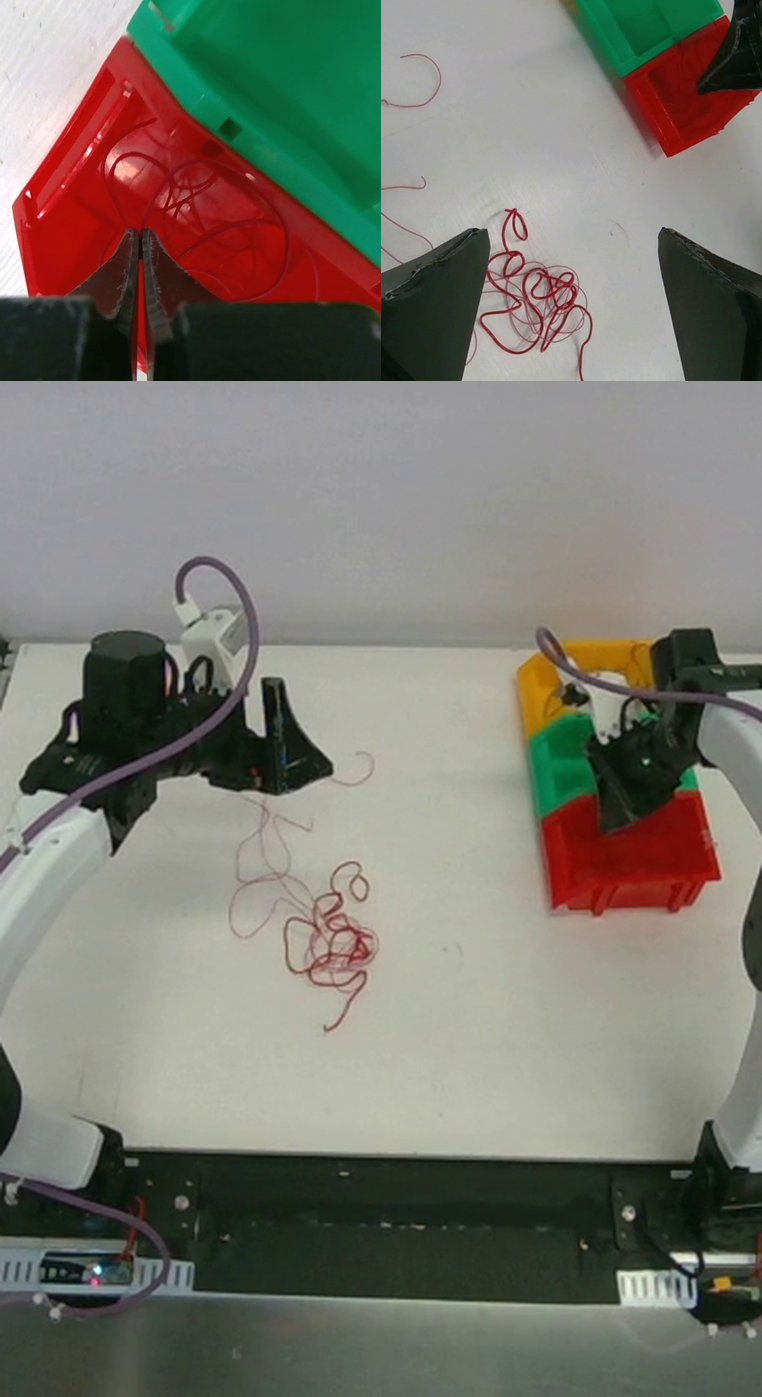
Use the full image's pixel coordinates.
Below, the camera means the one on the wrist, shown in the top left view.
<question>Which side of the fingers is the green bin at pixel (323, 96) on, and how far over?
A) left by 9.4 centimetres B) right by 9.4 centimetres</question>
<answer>B</answer>
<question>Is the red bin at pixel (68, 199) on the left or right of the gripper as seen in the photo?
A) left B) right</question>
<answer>A</answer>
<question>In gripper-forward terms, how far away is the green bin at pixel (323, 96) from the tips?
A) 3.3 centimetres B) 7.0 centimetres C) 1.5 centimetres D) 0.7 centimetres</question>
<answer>B</answer>
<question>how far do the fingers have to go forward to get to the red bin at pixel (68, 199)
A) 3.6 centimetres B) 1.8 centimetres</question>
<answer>A</answer>
